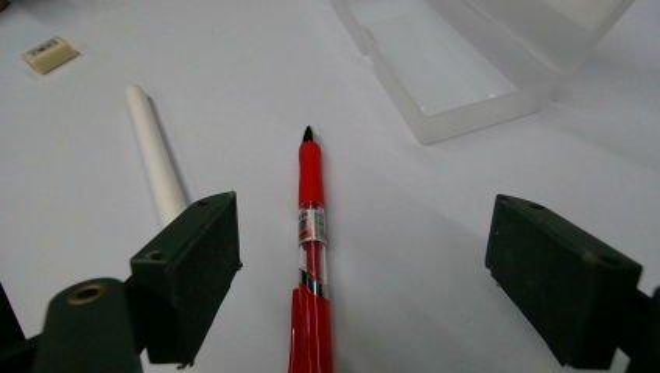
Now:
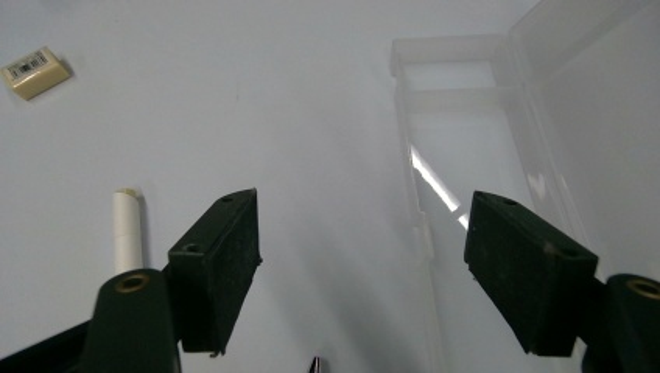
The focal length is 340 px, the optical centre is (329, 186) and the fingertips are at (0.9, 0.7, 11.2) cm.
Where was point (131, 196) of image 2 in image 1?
[141, 93]
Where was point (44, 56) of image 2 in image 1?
[56, 40]
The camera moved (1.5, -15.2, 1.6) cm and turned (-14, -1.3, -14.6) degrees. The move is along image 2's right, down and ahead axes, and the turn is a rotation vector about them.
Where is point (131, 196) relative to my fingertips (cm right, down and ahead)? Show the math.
Same point in image 1: (141, 93)
Lens distortion: small
Without the rotation = (141, 93) rotated by (14, 1.3, 14.6) degrees = (172, -53)
Disparity in y = -53 − 196 = -249 px
Pixels from centre = -53 − 186 = -239 px
Depth = (focal length × move down − pixels from centre × move ahead) ÷ disparity = (340 × (-15.2) − (-239) × 1.6) ÷ (-249) = (-5168 − (-382.4)) ÷ (-249) = -4785.6 ÷ (-249) = 19.2 cm
Right of the camera = (x − centre x) × depth ÷ focal length = (131 − 329) × 19.2 ÷ 340 = -11.2 cm
Down from the camera = (y − centre y) × depth ÷ focal length = (196 − 186) × 19.2 ÷ 340 = 0.6 cm
Offset = (right, down, depth) − fingertips = (-11.2, 0.6, 19.2) − (0.9, 0.7, 11.2) = (-12.1, -0.1, 8.0) cm
Would closing now pinch that exact spot? no
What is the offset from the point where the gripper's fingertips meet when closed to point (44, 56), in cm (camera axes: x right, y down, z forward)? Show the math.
Same point in image 1: (56, 40)
Lens distortion: small
Without the rotation = (56, 40) rotated by (14, 1.3, 14.6) degrees = (85, -147)
Disparity in y = -147 − 56 = -203 px
Pixels from centre = -147 − 186 = -333 px
Depth = (focal length × move down − pixels from centre × move ahead) ÷ disparity = (340 × (-15.2) − (-333) × 1.6) ÷ (-203) = (-5168 − (-532.8)) ÷ (-203) = -4635.2 ÷ (-203) = 22.8 cm
Right of the camera ≈ -19.3 cm
Down from the camera ≈ -8.8 cm
Offset = (right, down, depth) − fingertips = (-19.3, -8.8, 22.8) − (0.9, 0.7, 11.2) = (-20.2, -9.5, 11.6) cm
Would closing now pinch that exact spot? no
